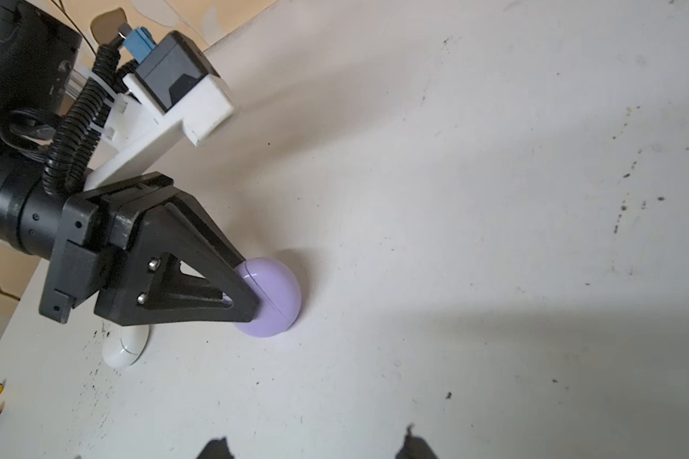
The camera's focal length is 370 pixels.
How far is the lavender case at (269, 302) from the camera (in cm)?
22.5
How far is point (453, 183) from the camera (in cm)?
21.9
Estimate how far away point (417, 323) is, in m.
0.195
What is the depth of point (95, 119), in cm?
20.1
